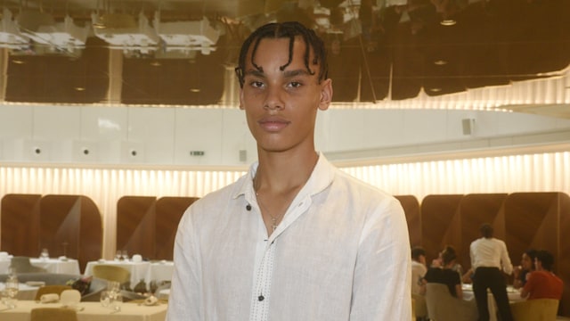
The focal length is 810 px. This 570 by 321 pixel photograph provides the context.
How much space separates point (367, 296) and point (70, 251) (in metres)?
15.4

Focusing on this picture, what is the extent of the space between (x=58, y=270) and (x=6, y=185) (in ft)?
10.9

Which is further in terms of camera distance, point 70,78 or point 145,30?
point 70,78

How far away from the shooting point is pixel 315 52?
5.72ft

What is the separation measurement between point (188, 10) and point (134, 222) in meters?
10.2

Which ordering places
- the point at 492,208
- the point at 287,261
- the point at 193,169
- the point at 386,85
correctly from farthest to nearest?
the point at 193,169 > the point at 492,208 > the point at 386,85 > the point at 287,261

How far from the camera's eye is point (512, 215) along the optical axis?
12719 millimetres

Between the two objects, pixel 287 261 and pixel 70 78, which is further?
pixel 70 78

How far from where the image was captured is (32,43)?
8172 millimetres

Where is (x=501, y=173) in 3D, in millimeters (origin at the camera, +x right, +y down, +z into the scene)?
(3515, 209, 13203)

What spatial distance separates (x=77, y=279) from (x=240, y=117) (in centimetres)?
679

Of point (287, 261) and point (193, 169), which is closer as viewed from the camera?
point (287, 261)

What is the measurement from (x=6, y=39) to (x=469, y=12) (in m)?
4.56

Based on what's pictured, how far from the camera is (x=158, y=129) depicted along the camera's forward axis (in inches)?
646

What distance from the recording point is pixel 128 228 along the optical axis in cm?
1658

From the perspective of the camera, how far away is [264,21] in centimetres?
705

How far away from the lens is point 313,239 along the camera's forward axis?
5.38ft

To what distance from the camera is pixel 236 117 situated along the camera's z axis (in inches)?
644

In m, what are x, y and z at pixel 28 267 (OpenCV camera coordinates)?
(-4.21, 1.74, 13.34)

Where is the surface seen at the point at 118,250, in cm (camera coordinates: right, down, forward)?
(-338, 181, 1650)

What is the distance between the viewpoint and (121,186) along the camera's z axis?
1681cm

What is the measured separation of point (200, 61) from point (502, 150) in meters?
6.17

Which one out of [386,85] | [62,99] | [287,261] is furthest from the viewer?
[62,99]
